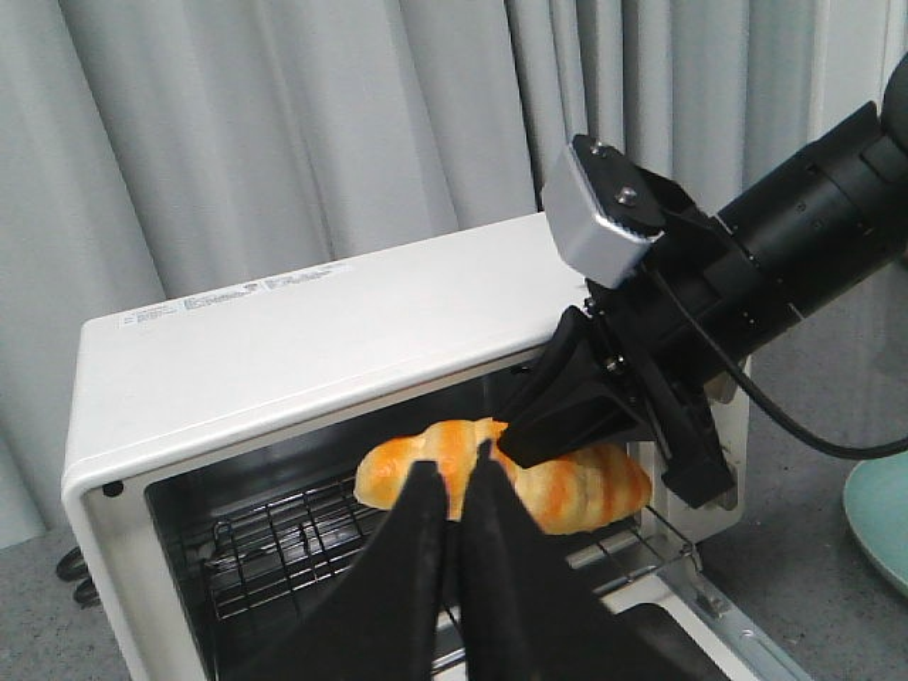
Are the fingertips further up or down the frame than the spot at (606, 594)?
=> Up
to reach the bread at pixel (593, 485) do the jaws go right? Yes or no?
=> Yes
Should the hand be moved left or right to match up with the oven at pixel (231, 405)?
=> left
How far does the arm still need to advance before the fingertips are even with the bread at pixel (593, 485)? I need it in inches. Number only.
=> 7.0
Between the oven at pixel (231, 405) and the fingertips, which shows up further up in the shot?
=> The oven at pixel (231, 405)
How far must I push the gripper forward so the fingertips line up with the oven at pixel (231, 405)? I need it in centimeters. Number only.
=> 18.2
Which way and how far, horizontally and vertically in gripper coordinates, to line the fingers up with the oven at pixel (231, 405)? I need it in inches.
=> 3.8 to the left and 3.0 down
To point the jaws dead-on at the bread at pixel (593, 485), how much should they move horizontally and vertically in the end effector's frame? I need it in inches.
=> 2.6 to the right and 4.6 down
